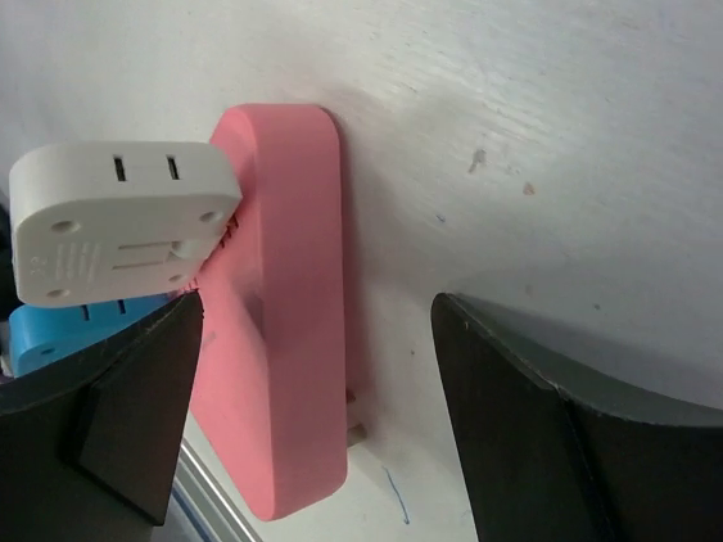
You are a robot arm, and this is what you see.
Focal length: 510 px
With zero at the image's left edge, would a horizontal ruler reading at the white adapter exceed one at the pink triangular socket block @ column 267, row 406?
no

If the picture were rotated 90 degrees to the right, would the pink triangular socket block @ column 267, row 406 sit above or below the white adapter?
below

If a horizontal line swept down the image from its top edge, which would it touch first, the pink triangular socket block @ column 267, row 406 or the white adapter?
the white adapter

